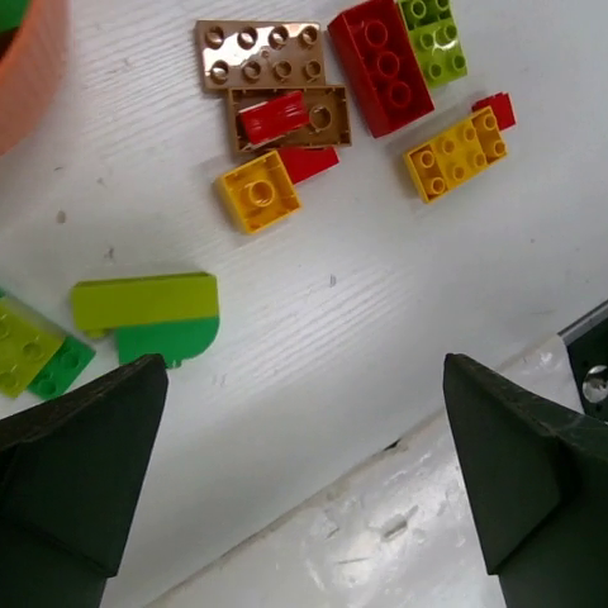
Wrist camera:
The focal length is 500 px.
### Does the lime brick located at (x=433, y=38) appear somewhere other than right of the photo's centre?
no

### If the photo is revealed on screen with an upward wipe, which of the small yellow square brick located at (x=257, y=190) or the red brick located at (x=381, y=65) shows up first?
the small yellow square brick

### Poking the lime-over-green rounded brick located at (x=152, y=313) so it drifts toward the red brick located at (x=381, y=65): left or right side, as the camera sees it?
left

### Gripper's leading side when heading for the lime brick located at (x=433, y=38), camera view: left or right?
right

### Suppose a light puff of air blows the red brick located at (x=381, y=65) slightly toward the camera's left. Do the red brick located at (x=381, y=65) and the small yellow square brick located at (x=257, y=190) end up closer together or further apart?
closer together

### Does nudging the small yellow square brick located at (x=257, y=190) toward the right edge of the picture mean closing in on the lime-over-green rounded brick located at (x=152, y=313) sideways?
no

